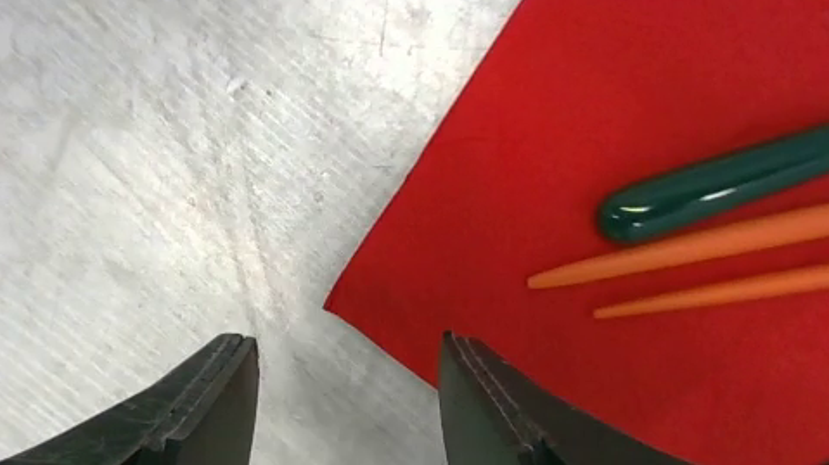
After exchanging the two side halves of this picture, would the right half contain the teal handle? no
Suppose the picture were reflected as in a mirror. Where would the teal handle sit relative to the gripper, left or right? left
